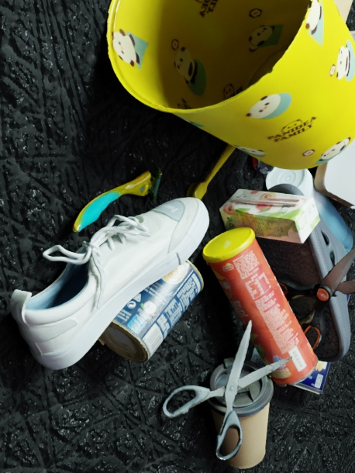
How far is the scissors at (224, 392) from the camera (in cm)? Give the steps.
Edge pixels: (252, 322), (162, 414)
True span across the view ≈ 16.2 cm
Span in pixels = √((252 - 162)² + (414 - 322)²) = 129 px
Focal length ≈ 710 px
Depth = focal length × true span / span in pixels = 710 × 16.2 / 129 = 89.2 cm
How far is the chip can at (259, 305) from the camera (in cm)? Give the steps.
Edge pixels: (223, 232), (298, 381)
True span across the view ≈ 22.1 cm
Span in pixels = √((298 - 223)² + (381 - 232)²) = 167 px
Depth = focal length × true span / span in pixels = 710 × 22.1 / 167 = 94.0 cm
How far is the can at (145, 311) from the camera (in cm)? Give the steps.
Edge pixels: (192, 262), (118, 355)
True span across the view ≈ 13.0 cm
Span in pixels = √((192 - 118)² + (355 - 262)²) = 119 px
Depth = focal length × true span / span in pixels = 710 × 13.0 / 119 = 77.6 cm
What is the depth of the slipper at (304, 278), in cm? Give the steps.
Edge pixels: (271, 239), (334, 361)
True span across the view ≈ 19.6 cm
Span in pixels = √((334 - 271)² + (361 - 239)²) = 137 px
Depth = focal length × true span / span in pixels = 710 × 19.6 / 137 = 101.6 cm
